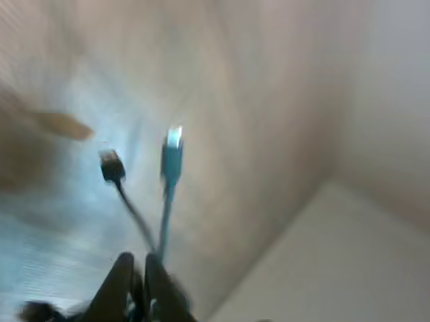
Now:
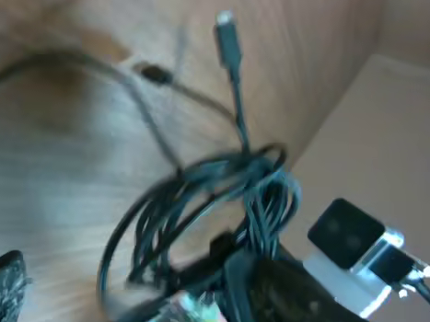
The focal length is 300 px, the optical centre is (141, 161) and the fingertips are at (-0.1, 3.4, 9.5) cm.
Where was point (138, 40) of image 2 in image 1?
[101, 124]
